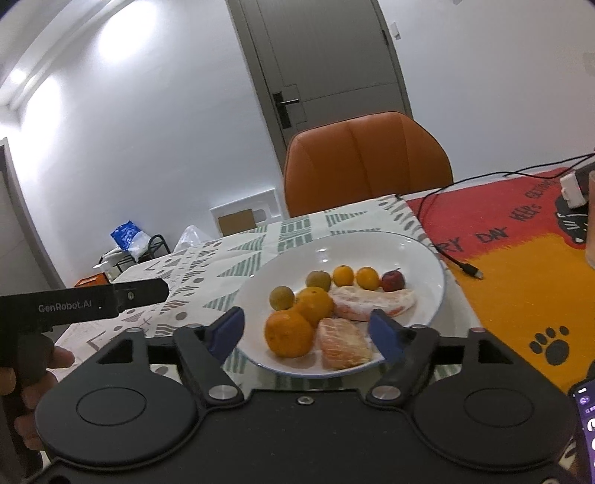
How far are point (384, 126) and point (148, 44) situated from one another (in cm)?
175.8

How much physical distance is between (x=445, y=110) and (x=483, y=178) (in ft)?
2.72

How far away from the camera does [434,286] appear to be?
0.714ft

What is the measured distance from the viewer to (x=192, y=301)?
14.32 inches

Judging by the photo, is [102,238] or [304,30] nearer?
[304,30]

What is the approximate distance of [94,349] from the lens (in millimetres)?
316

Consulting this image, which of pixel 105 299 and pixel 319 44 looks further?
pixel 319 44

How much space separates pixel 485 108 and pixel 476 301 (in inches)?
36.28

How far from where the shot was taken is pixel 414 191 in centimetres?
75.5

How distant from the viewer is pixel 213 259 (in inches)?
18.96

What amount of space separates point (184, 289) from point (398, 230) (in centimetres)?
33.8

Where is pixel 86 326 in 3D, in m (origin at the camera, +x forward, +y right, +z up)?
(0.393, -0.422, -0.155)

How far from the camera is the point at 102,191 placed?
1.75 m

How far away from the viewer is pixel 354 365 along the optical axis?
0.18 m

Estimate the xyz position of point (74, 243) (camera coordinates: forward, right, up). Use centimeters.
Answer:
(194.7, -218.1, 2.3)

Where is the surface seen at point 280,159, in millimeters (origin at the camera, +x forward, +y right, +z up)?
(1681, -161, 540)

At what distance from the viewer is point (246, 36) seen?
4.354 feet

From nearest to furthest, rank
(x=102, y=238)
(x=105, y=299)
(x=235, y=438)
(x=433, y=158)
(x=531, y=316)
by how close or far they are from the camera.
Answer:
1. (x=235, y=438)
2. (x=105, y=299)
3. (x=531, y=316)
4. (x=433, y=158)
5. (x=102, y=238)

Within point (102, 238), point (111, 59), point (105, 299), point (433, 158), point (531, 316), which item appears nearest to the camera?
point (105, 299)

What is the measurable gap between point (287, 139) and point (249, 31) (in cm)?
76.9

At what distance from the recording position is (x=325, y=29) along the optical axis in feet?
4.29

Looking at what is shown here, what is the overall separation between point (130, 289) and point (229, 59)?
174.7 cm

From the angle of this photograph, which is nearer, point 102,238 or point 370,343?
point 370,343
